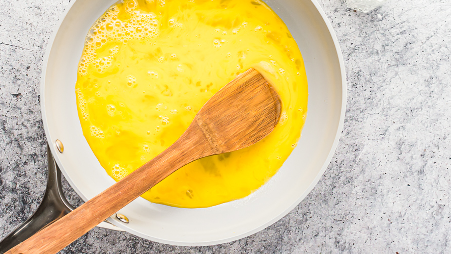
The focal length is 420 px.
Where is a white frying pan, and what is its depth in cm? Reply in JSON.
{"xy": [304, 36], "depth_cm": 39.0}
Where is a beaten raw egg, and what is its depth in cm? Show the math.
Position in the image: (179, 79)
Endpoints: (79, 66), (306, 103)
Apparent span = √((306 - 79)² + (103 - 66)²) = 230 px
Real span ≈ 21.1 cm
Distance = focal length · real span / apparent span = 420 · 21.1 / 230 = 38.5 cm
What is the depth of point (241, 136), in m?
0.36
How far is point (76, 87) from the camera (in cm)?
38.6
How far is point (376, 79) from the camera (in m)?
0.41
